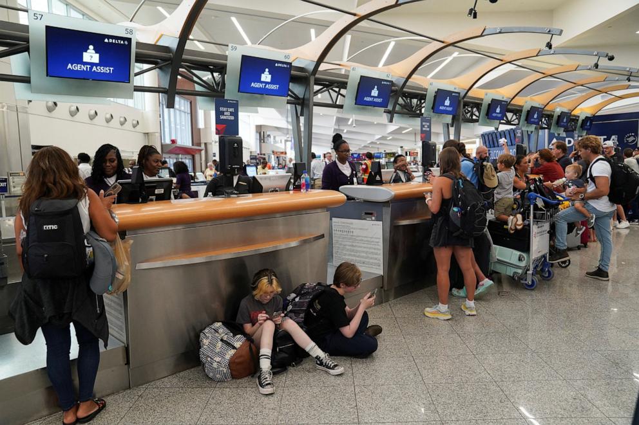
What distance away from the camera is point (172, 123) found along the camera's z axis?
855 inches

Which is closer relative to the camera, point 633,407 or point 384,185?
point 633,407

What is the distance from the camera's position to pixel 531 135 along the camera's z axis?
17.8 m

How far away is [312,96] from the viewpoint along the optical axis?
8.56m

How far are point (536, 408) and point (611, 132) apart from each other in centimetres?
2038

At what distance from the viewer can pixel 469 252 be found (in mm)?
3811

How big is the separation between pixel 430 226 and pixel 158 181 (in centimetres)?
302

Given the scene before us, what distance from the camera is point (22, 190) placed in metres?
2.08

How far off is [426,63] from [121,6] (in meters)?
10.6

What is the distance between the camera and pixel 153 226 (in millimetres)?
2586

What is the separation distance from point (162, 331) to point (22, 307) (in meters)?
0.86

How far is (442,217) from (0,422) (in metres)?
3.37

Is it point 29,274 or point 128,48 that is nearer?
point 29,274

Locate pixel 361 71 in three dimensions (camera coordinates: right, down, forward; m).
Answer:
(0.94, -3.21, 9.34)

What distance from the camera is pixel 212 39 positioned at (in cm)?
1416

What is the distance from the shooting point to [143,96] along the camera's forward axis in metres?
18.4

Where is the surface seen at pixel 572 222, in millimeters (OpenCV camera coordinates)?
(3515, 143, 5691)

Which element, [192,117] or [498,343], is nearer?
[498,343]

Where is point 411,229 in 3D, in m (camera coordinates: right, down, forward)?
(1.02, 0.19, 4.57)

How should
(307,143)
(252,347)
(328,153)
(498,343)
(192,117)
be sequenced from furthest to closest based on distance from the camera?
(192,117) → (328,153) → (307,143) → (498,343) → (252,347)

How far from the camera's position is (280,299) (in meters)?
3.04

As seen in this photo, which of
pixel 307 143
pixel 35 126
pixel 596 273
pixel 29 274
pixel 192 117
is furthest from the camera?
pixel 192 117

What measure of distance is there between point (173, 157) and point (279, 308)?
20584 mm
